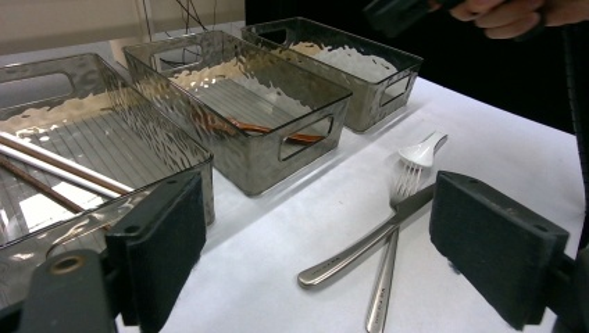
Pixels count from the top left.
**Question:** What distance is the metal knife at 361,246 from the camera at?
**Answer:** 269 millimeters

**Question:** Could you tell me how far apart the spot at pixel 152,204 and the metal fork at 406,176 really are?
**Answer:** 332 millimeters

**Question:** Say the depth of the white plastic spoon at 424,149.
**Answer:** 385 millimeters

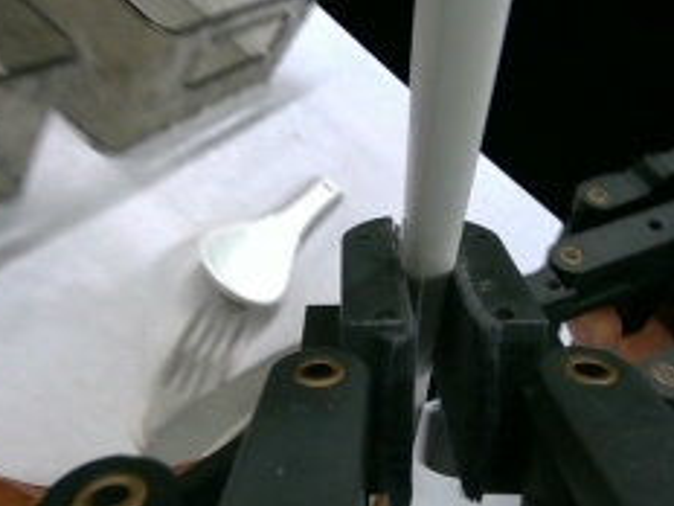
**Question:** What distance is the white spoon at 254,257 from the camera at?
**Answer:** 291 millimeters

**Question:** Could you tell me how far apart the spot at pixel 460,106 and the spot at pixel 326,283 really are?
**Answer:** 260 millimeters

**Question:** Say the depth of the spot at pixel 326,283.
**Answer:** 326 millimeters

